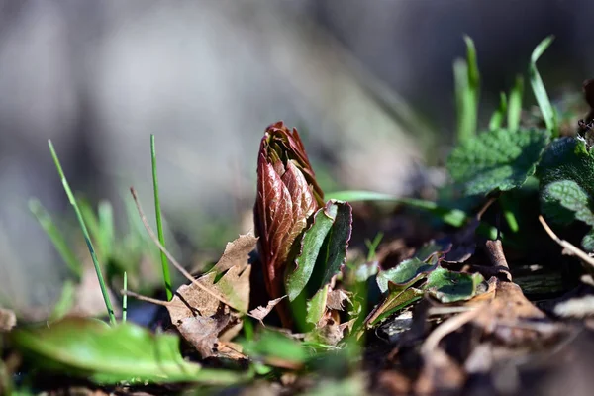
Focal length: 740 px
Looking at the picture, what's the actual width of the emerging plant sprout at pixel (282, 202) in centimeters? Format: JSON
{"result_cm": 2.3}
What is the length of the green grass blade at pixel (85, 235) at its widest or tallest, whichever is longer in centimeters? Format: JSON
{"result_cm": 7.3}
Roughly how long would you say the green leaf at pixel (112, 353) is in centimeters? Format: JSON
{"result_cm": 7.1}
